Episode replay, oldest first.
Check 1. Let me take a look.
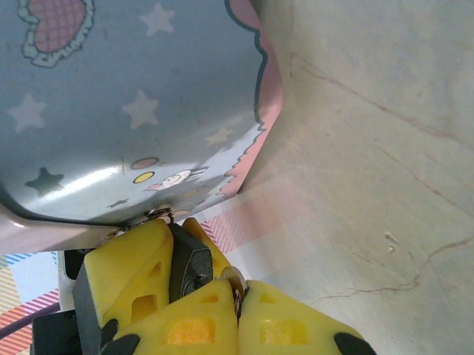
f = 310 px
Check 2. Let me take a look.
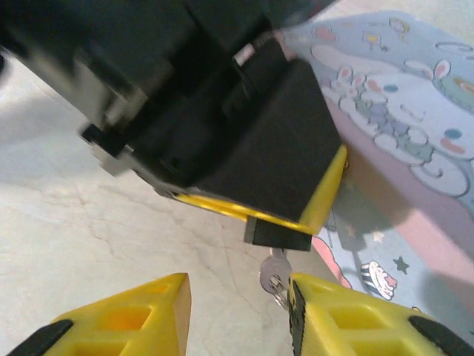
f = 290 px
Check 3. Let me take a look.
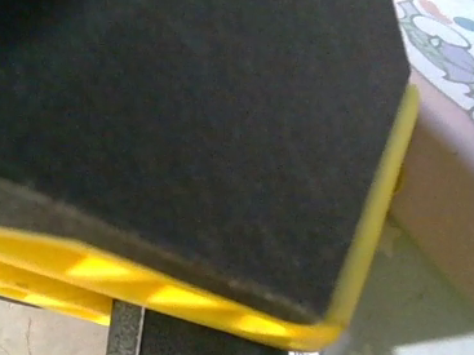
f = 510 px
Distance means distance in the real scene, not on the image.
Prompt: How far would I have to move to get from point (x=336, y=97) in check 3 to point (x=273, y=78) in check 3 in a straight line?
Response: Around 1.0 cm.

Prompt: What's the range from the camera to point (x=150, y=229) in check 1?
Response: 11.8 cm or so.

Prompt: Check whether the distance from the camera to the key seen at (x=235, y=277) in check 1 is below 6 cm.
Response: No

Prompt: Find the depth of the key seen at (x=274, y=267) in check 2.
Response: I'd estimate 12.0 cm.

